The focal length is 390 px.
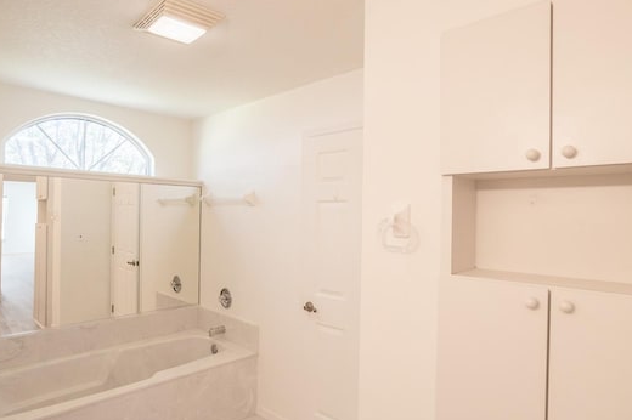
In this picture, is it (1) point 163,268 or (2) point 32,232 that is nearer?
(2) point 32,232

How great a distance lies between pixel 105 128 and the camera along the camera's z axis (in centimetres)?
347

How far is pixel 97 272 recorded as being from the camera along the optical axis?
3.13 m

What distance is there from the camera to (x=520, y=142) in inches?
45.1

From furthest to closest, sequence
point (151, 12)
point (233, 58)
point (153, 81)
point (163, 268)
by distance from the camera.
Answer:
point (163, 268), point (153, 81), point (233, 58), point (151, 12)

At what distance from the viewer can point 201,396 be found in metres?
2.69

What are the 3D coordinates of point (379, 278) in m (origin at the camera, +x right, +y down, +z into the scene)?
(0.26, 0.28, 1.57)

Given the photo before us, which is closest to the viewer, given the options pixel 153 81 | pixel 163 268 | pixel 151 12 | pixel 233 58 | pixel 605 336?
pixel 605 336

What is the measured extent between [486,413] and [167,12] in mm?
1982

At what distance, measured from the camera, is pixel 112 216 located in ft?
10.6

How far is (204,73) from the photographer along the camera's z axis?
8.39ft

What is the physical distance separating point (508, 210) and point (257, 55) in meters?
1.63

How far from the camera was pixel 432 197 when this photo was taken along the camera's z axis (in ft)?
4.64

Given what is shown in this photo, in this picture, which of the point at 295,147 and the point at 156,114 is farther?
the point at 156,114

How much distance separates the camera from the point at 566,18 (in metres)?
1.09

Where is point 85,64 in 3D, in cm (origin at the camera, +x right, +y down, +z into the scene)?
(-143, -90, 241)

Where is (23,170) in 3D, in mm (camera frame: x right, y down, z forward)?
(-2070, -277, 2721)

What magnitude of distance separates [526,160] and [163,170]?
3370 millimetres

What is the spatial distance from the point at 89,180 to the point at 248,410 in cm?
224

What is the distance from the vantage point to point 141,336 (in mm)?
3304

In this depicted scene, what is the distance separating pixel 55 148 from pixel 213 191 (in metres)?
1.31

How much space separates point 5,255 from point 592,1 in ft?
11.2

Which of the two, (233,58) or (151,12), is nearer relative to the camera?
(151,12)
